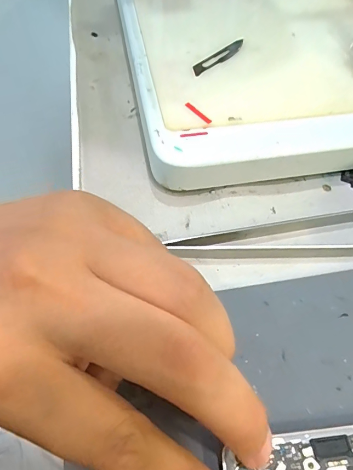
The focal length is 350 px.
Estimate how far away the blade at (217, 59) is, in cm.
20.4
